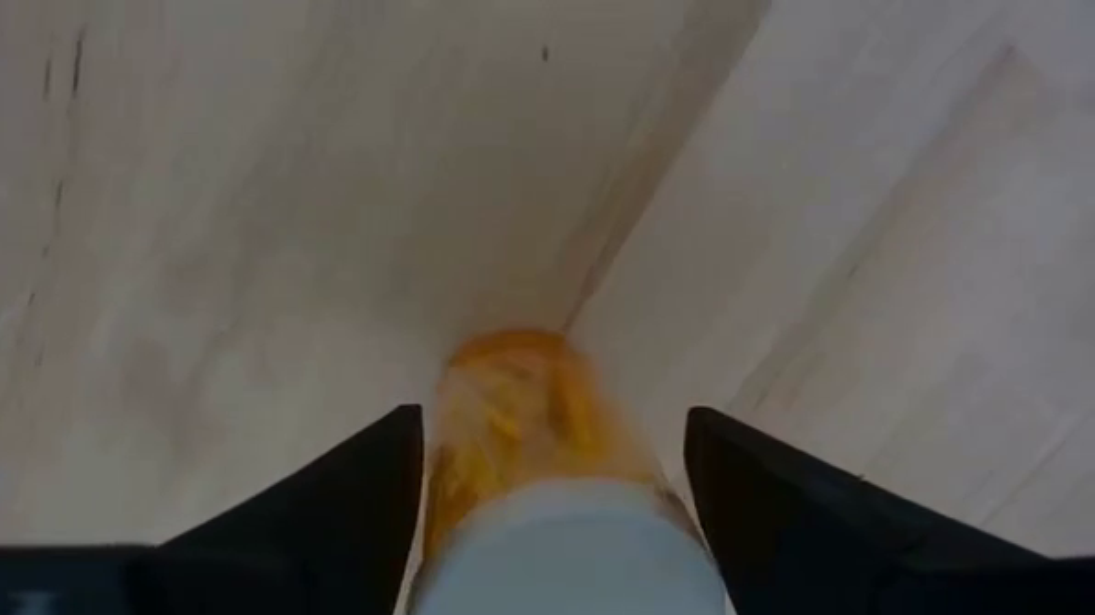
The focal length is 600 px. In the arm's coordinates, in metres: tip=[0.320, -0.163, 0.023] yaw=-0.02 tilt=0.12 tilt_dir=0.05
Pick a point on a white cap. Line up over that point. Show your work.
White cap: pixel (570, 577)
Spot straight below the gripper: (566, 439)
Offset right in the picture ≈ -0.007 m
Offset up in the picture ≈ 0.003 m
Picture right, in the arm's axes = (cos(yaw), sin(yaw)) = (cos(-0.02), sin(-0.02)) = (1.000, -0.020)
Picture up, in the arm's axes = (-sin(yaw), cos(yaw)) = (0.020, 1.000)
Move = offset right * picture right + offset up * picture up = -0.007 * (1.000, -0.020) + 0.003 * (0.020, 1.000) = (-0.007, 0.003) m
Target = tip + move = (0.320, -0.163) + (-0.007, 0.003) = (0.313, -0.160) m
Distance to move = sqrt((-0.007)^2 + 0.003^2) = 0.008 m
Lined up already (within 0.02 m)? 0.008 < 0.02, so yes
